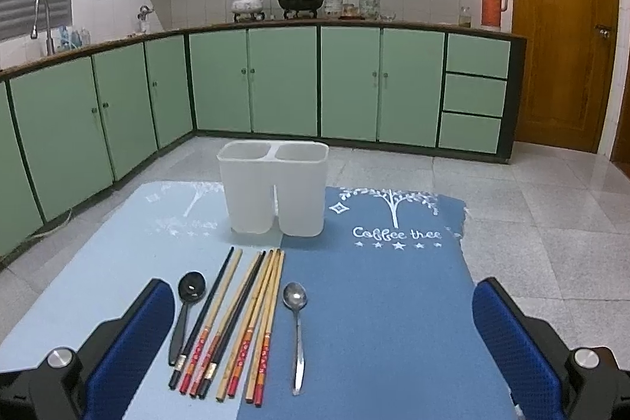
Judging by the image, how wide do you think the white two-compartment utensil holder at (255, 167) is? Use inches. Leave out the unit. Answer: 5.6
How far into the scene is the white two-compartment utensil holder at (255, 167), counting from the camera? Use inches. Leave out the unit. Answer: 18.9
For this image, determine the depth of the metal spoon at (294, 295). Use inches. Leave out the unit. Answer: 16.0
